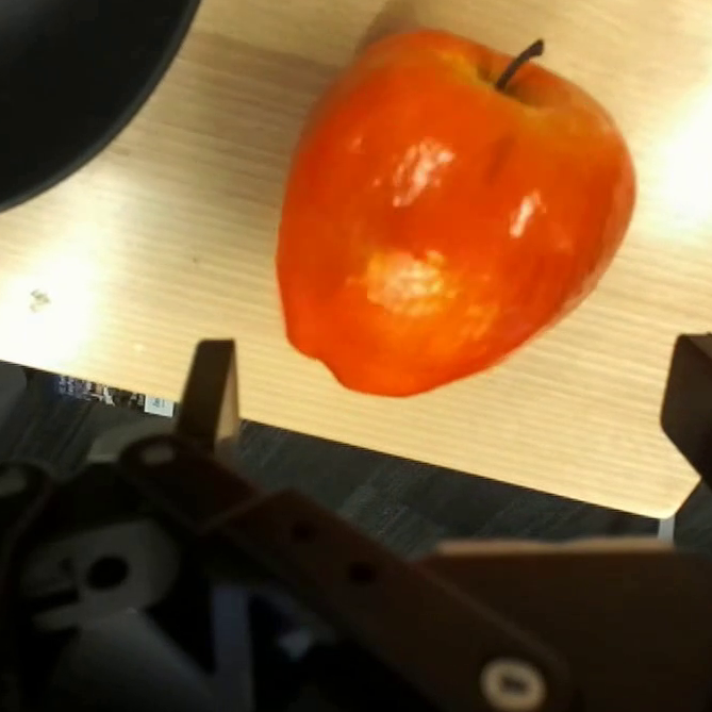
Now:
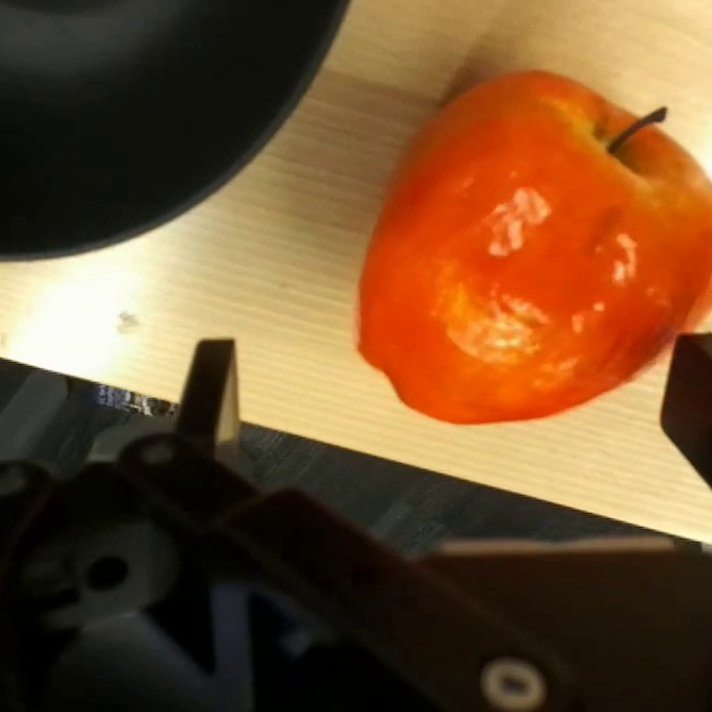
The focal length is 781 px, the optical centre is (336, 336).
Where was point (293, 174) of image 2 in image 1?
[199, 145]
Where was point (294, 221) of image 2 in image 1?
[204, 195]
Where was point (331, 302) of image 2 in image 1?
[246, 277]
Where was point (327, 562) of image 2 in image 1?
on the gripper
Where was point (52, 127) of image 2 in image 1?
out of view
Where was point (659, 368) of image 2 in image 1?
[574, 338]
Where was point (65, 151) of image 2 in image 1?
out of view
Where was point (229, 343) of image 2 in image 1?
on the gripper
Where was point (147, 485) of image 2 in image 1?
on the gripper
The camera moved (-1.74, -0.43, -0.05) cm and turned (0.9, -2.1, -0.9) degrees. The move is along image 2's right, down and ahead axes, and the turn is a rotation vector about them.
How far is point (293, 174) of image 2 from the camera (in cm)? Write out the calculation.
Match in image 1: (199, 145)
Lens distortion: small
Corrected for the turn = (199, 145) rotated by (-0.9, 2.1, 0.9) degrees = (232, 157)
Parallax in x = 232 − 293 = -61 px
Pixels from centre = 232 − 336 = -104 px
Depth = (focal length × move right − pixels from centre × move ahead) ÷ parallax = (781 × (-1.74) − (-104) × (-0.05)) ÷ (-61) = (-1358.94 − 5.2) ÷ (-61) = -1364.14 ÷ (-61) = 22.4 cm
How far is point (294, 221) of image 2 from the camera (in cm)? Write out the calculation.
Match in image 1: (204, 195)
Lens distortion: small
Corrected for the turn = (204, 195) rotated by (-0.9, 2.1, 0.9) degrees = (236, 207)
Parallax in x = 236 − 294 = -58 px
Pixels from centre = 236 − 336 = -100 px
Depth = (focal length × move right − pixels from centre × move ahead) ÷ parallax = (781 × (-1.74) − (-100) × (-0.05)) ÷ (-58) = (-1358.94 − 5) ÷ (-58) = -1363.94 ÷ (-58) = 23.5 cm
